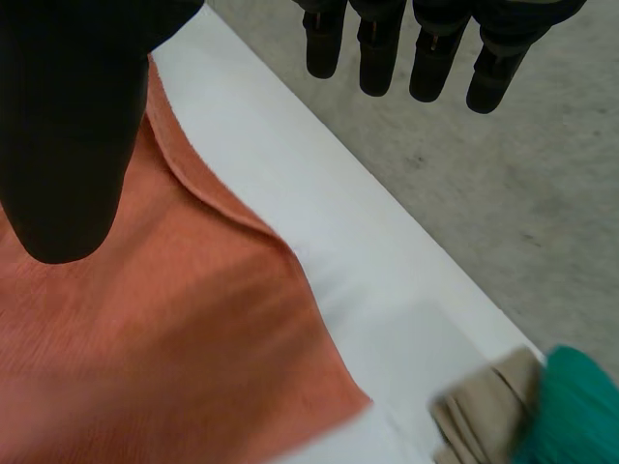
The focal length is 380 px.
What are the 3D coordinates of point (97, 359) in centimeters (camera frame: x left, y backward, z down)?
(11.4, -20.5, 7.1)

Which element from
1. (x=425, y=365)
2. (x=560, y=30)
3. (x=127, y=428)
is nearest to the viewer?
(x=127, y=428)

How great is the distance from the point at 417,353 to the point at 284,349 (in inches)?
6.46

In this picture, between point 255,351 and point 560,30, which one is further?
point 560,30

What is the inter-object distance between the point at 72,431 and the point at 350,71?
63.6 cm

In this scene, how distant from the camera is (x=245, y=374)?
249mm

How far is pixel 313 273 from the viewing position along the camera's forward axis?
0.37m

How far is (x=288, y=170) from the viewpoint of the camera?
48.3cm

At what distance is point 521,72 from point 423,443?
1.634 feet

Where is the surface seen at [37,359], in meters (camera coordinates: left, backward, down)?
(0.136, -0.191, 0.066)

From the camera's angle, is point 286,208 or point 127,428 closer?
point 127,428

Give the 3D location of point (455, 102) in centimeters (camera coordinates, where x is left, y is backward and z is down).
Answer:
(-22.9, -58.3, -19.4)

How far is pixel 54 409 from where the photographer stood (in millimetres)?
180

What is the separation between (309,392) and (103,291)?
0.15 metres

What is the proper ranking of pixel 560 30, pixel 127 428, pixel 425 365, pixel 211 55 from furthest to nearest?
pixel 211 55 → pixel 560 30 → pixel 425 365 → pixel 127 428

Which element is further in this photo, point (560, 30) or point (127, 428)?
point (560, 30)

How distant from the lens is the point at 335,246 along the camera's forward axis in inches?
16.67

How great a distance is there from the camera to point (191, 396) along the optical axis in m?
0.22

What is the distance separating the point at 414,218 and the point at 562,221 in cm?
21.3

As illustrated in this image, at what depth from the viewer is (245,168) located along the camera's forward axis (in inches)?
16.61

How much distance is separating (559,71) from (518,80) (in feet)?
0.16

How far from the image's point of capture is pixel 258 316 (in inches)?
11.33

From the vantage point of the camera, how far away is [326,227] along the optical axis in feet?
1.45
